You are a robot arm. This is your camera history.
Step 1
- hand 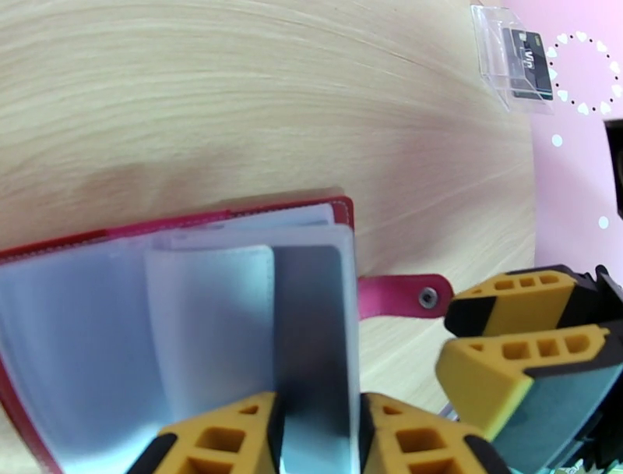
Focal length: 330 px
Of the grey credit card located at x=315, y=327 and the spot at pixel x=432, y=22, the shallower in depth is the grey credit card located at x=315, y=327.
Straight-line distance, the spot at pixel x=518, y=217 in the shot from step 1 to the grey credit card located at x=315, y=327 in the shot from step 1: thirty-eight centimetres.
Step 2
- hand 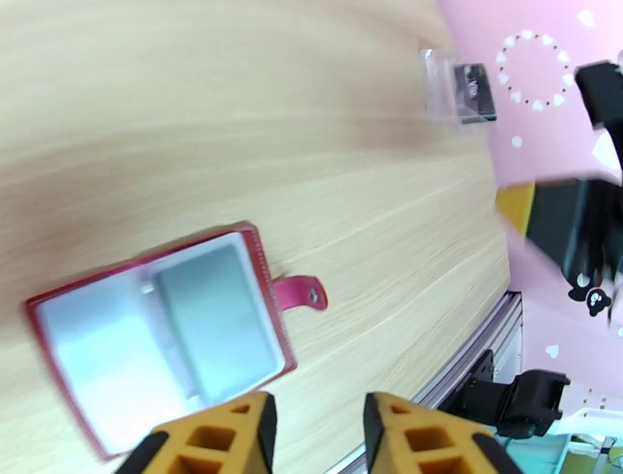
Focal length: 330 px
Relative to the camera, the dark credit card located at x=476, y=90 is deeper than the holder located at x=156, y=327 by twenty-one centimetres.
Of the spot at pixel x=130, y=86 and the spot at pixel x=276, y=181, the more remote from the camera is the spot at pixel x=276, y=181.
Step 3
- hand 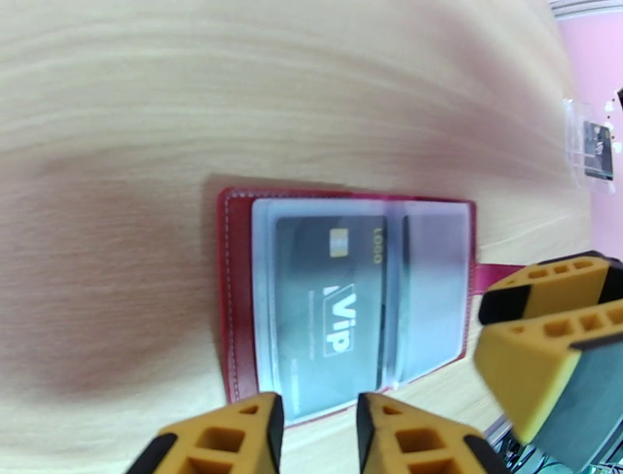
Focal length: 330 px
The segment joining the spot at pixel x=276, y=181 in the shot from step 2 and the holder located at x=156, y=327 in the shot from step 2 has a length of thirteen centimetres.
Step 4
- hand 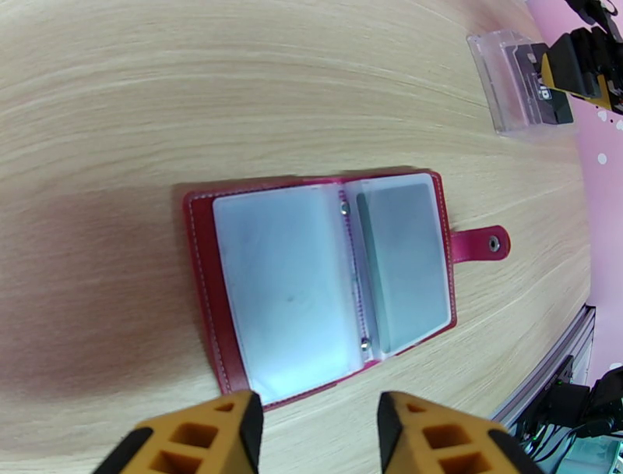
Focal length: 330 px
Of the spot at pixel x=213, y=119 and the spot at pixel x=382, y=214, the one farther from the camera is the spot at pixel x=382, y=214.
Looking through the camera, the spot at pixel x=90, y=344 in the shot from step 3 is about nine centimetres away.
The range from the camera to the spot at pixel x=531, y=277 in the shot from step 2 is fifty-six centimetres.
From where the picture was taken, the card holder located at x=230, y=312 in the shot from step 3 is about twelve centimetres away.
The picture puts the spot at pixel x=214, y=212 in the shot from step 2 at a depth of nineteen centimetres.
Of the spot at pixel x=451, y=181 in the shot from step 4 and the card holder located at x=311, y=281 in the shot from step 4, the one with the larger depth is the spot at pixel x=451, y=181 in the shot from step 4.
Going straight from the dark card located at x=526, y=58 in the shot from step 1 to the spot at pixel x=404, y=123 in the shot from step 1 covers twenty-five centimetres.
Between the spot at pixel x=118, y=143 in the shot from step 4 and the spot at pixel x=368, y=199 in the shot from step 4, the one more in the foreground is the spot at pixel x=118, y=143 in the shot from step 4.
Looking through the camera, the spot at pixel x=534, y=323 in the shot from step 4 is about twenty-nine centimetres away.
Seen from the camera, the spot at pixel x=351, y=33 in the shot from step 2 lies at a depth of twenty-nine centimetres.
